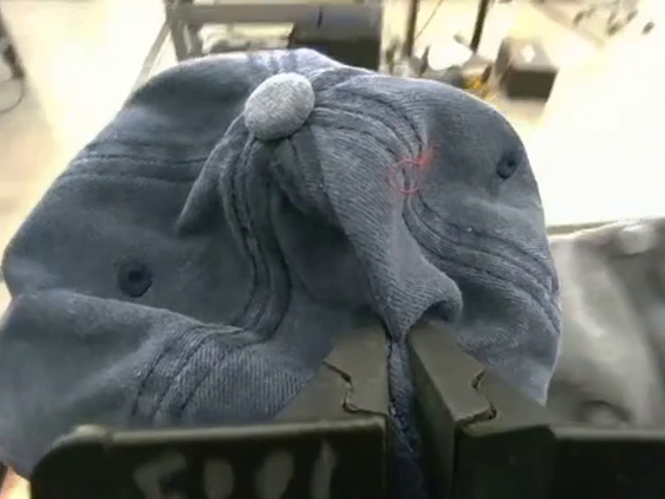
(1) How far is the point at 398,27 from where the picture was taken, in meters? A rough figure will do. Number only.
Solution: 2.4
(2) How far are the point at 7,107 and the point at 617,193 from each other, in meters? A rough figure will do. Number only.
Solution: 2.6
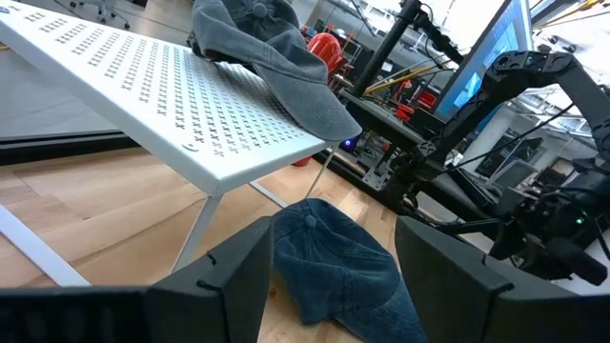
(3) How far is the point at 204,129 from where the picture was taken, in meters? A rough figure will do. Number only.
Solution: 0.2
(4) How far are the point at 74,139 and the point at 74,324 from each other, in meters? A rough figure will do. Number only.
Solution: 0.4
